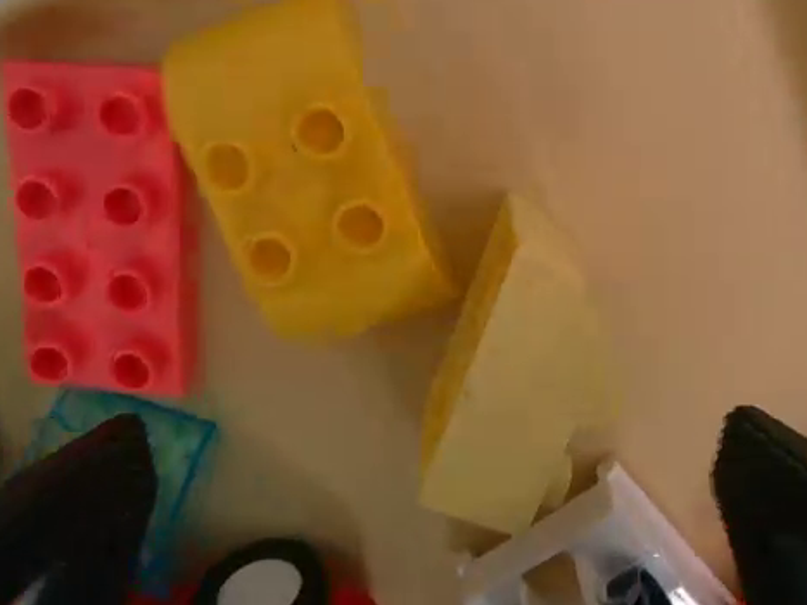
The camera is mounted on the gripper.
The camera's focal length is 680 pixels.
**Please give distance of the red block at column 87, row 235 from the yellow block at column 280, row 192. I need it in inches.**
1.6

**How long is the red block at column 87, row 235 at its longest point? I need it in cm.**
6.4

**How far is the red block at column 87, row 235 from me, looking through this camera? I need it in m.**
0.125

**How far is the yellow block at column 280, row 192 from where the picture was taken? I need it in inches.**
4.5

